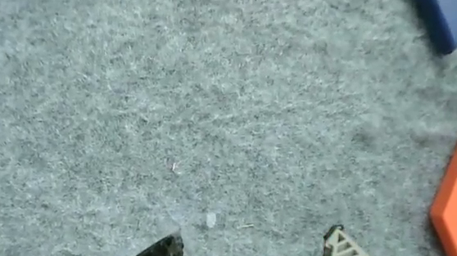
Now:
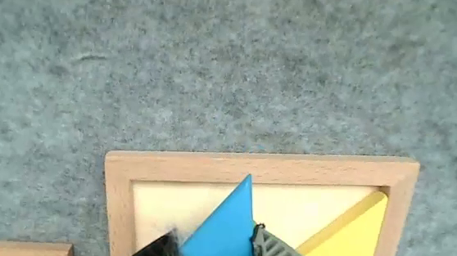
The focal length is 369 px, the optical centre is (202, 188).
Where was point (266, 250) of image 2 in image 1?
on the gripper
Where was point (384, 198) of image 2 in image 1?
out of view
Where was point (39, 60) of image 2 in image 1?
out of view
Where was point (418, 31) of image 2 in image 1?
out of view
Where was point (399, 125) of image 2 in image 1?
out of view
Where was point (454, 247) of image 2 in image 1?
out of view
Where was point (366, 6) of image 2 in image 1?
out of view
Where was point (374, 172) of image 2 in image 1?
out of view
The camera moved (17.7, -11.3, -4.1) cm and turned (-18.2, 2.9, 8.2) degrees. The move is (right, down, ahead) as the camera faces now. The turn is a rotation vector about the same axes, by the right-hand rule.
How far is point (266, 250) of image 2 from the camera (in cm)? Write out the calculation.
Match in image 1: it moves with the camera, so can't triangulate
Estimated depth ≈ 11.7 cm
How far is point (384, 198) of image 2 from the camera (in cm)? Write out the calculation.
Match in image 1: out of view, so can't triangulate
Estimated depth ≈ 14.6 cm
